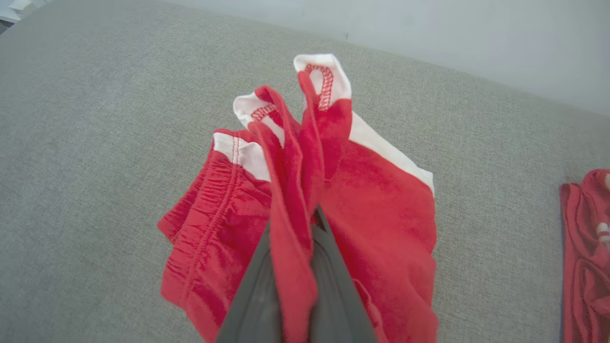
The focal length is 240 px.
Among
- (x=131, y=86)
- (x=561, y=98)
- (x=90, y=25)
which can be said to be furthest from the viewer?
(x=561, y=98)

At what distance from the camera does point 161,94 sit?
0.800 ft

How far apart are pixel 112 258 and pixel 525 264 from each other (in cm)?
32.4

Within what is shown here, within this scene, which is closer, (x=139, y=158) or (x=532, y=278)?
(x=532, y=278)

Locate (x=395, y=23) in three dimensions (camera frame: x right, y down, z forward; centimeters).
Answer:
(15.9, -29.1, 39.9)

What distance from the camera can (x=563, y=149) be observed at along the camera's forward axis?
224 millimetres

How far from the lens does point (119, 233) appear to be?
188 mm

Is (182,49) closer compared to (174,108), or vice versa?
(174,108)

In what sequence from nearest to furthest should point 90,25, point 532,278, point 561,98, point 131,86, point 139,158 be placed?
1. point 532,278
2. point 139,158
3. point 131,86
4. point 90,25
5. point 561,98

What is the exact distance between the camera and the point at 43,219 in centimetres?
19.5

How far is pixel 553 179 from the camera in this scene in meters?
0.206

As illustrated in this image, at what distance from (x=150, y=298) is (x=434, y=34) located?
1.753 ft

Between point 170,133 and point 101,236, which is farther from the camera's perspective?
point 170,133

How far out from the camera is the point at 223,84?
25.0 centimetres

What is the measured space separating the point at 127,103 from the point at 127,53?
9.0cm

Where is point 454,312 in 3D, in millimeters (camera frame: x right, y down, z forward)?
(107, 87, 161)

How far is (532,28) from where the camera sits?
1.082 ft

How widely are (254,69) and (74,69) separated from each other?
0.221m

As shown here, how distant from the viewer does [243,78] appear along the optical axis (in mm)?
255

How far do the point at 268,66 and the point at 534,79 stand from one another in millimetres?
460

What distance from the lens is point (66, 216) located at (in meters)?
0.194

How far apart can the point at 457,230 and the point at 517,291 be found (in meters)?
0.059

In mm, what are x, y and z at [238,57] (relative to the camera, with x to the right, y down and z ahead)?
(-78, -156, 273)
